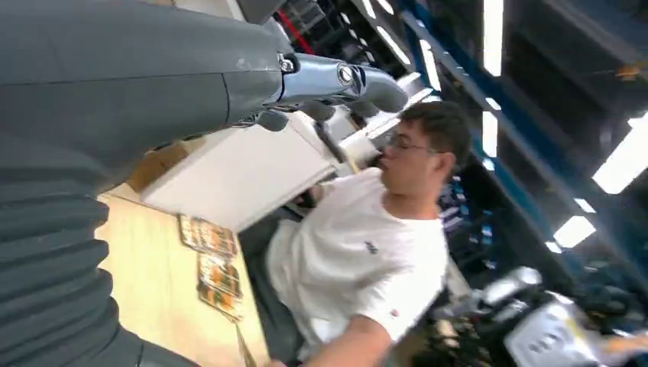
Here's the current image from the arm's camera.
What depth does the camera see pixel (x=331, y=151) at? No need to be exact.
approximately 50 cm
